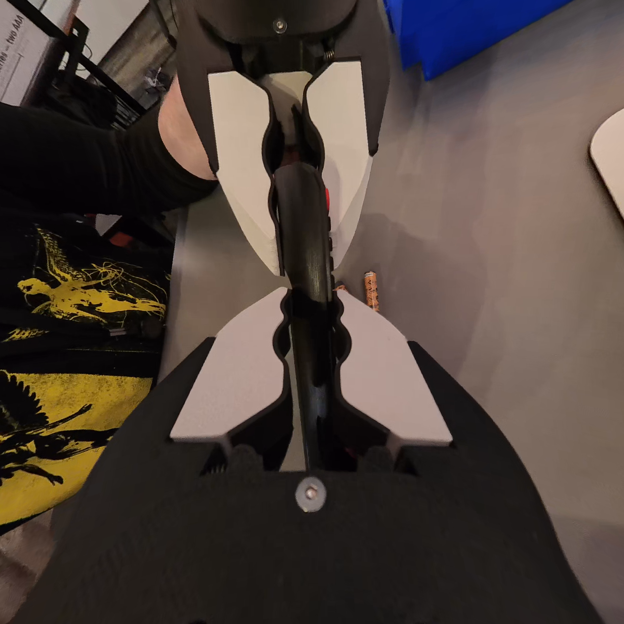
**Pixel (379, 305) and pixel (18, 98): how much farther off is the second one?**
26.7 cm

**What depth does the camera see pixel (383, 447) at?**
6.1 cm

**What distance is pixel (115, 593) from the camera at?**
3.8 cm

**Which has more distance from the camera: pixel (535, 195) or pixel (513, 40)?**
Pixel (513, 40)

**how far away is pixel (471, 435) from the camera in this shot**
6.4 cm

